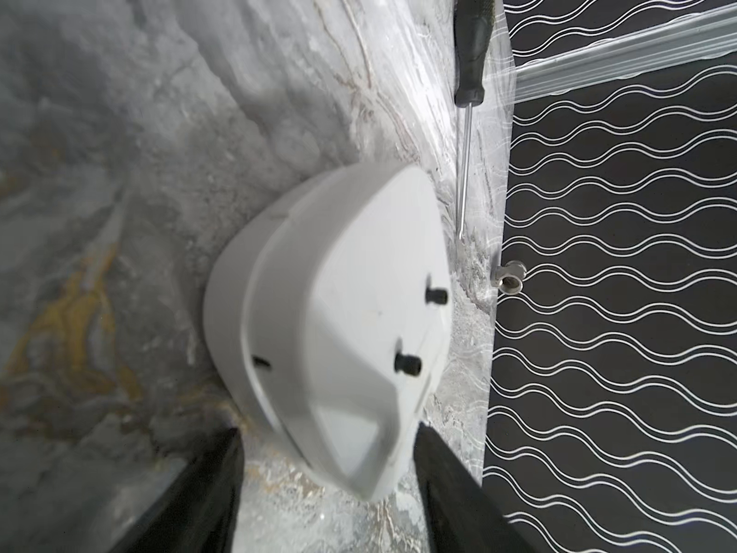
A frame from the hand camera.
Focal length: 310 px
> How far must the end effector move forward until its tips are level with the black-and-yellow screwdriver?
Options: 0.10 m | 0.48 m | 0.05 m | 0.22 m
0.22 m
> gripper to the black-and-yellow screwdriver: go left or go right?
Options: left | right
right
